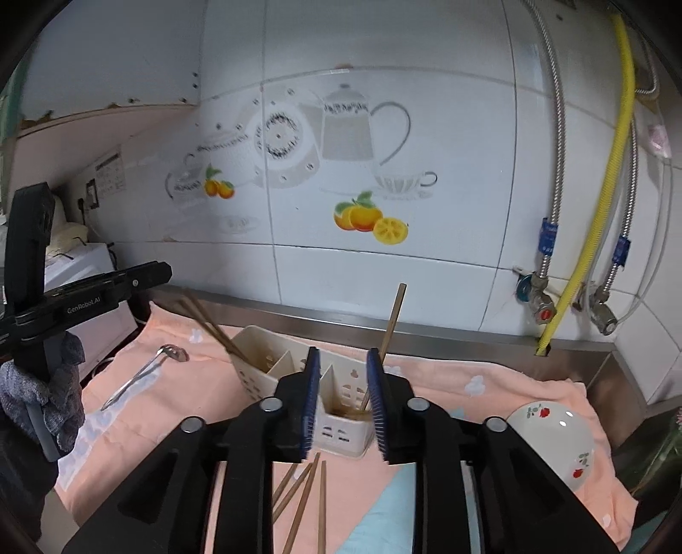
I need to know: is the spot at (175, 322) nearer the camera than the spot at (261, 376) is? Write 1 for yes and 0 for no. -> 0
nearer the camera? the spot at (256, 139) or the spot at (275, 435) -> The spot at (275, 435).
Tell me the distance from the camera to the spot at (380, 249). Use centimeters. -> 35.2 cm.
Let me know the depth of the spot at (322, 290). Use centimeters. -> 41.2 cm.
Work out how far the spot at (310, 254) is from the camera's viewpoint. Use centimeters. -> 38.5 cm.
what's the real distance the spot at (261, 376) to the spot at (310, 254)
Use centimeters. -> 19.0 cm.
I'd like to know the distance between the spot at (175, 322) and the spot at (275, 435). Use centimeters. -> 57.8 cm.
